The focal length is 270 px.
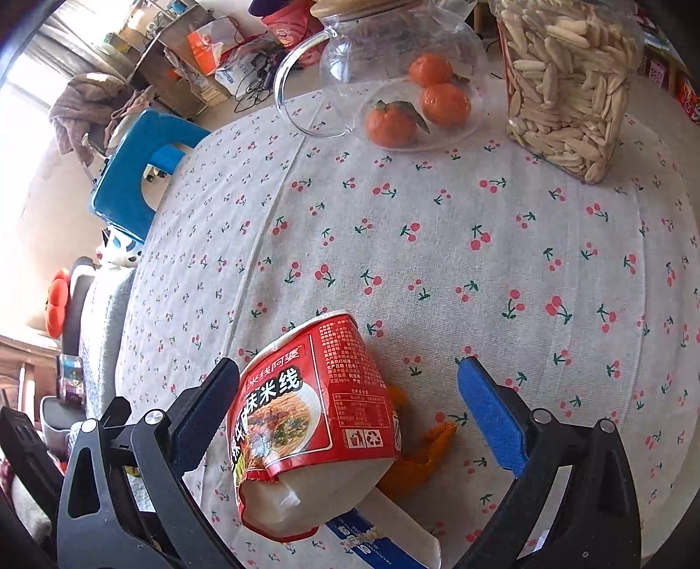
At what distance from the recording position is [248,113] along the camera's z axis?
1042 millimetres

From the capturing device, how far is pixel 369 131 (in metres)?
0.188

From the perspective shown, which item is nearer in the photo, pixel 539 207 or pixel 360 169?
pixel 539 207

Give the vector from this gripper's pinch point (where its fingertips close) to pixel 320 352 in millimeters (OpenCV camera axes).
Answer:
(-16, -3, 3)

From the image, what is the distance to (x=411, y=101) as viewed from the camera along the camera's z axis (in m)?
0.162

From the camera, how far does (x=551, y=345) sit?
0.119m

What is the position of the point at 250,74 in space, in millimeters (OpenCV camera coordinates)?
(-550, -1169, 1077)

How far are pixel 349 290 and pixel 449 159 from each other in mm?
122

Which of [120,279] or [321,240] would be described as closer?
[321,240]

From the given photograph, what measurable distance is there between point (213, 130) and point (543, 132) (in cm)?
161.6

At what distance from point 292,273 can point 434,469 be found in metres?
0.173

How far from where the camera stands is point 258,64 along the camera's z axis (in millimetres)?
1042

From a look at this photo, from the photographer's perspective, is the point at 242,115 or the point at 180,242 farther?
the point at 242,115

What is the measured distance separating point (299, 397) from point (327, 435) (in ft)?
0.083

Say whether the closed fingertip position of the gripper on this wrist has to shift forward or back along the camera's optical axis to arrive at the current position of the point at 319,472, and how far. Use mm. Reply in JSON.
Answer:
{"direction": "back", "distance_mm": 43}

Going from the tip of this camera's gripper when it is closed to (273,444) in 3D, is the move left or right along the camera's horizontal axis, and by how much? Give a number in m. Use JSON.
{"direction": "left", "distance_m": 0.033}

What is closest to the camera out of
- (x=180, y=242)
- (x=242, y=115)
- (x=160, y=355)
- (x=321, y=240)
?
(x=321, y=240)

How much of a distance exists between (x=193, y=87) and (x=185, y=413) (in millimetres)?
2026

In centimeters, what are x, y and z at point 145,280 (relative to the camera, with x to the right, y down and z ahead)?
(-33.1, -0.9, 34.5)

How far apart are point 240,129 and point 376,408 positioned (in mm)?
388

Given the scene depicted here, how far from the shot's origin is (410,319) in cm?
16.1

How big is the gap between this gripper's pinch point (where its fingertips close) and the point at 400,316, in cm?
5.0

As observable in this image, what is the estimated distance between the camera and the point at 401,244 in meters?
0.176

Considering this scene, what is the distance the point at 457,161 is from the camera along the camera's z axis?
172 mm

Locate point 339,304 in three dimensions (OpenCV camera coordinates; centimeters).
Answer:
(-0.7, 1.3, 18.5)

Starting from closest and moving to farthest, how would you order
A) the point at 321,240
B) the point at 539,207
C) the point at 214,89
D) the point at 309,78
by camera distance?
the point at 539,207
the point at 321,240
the point at 309,78
the point at 214,89

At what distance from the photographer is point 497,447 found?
0.225 ft
